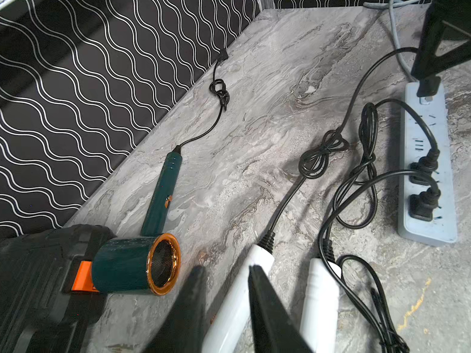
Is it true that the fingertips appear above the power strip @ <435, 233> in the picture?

no

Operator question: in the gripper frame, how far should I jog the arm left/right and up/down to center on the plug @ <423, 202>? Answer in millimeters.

right 208mm and down 45mm

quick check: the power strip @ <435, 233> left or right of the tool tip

right

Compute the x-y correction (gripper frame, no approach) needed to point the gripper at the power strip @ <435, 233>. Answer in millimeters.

right 220mm and down 72mm

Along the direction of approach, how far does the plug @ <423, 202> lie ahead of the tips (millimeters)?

112mm

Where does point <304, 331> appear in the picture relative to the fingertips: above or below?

below

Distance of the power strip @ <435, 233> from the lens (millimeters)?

214mm

